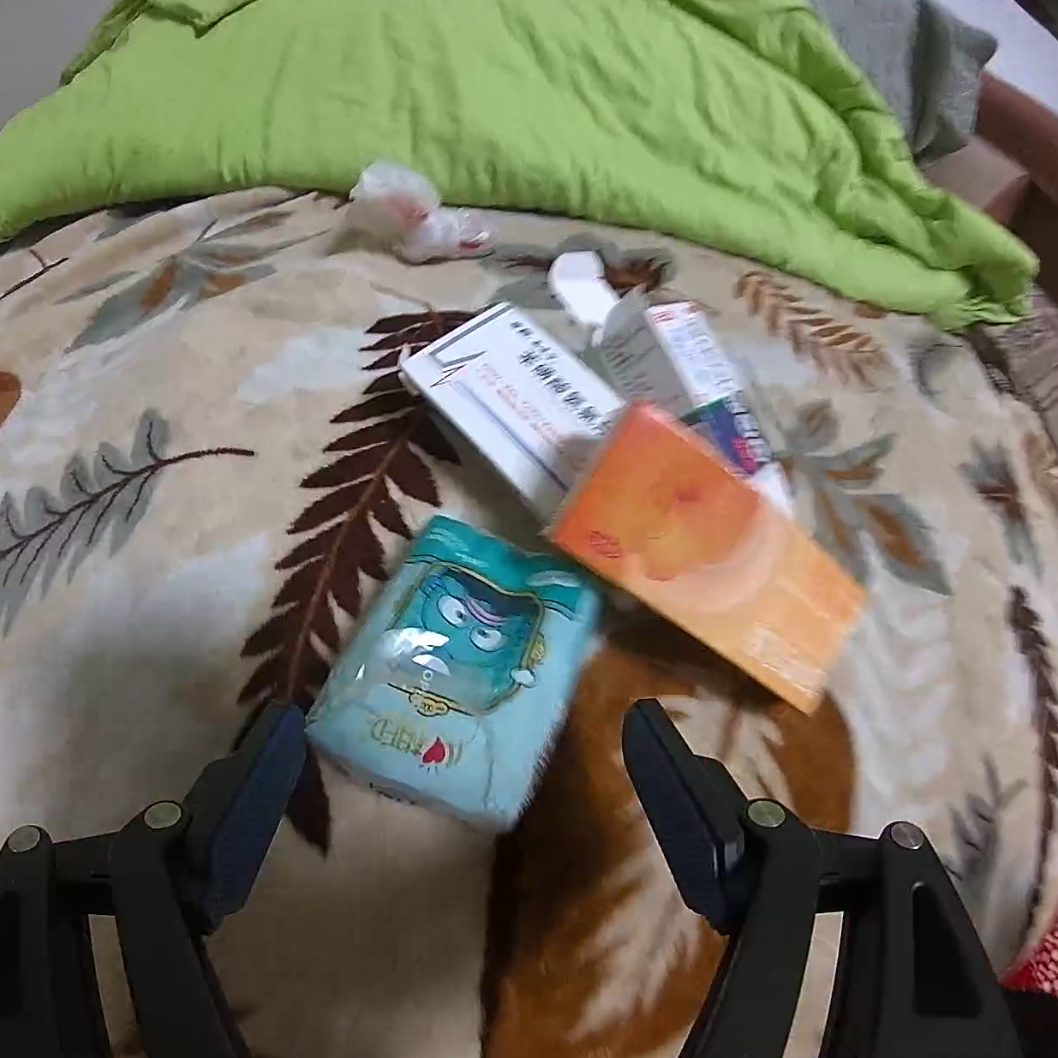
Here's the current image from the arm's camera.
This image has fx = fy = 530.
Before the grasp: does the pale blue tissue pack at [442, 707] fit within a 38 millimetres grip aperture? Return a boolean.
False

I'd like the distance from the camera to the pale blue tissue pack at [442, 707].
Roughly 11.5 centimetres.

